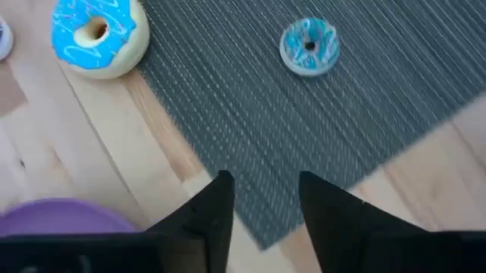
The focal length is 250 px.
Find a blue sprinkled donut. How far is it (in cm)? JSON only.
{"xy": [100, 26], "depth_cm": 20.9}
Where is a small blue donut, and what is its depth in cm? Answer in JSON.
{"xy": [309, 42], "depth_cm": 20.0}
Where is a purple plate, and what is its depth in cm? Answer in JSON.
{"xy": [58, 215], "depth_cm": 20.7}
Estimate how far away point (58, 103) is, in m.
0.23
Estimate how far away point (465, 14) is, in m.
0.21
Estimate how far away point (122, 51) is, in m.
0.20
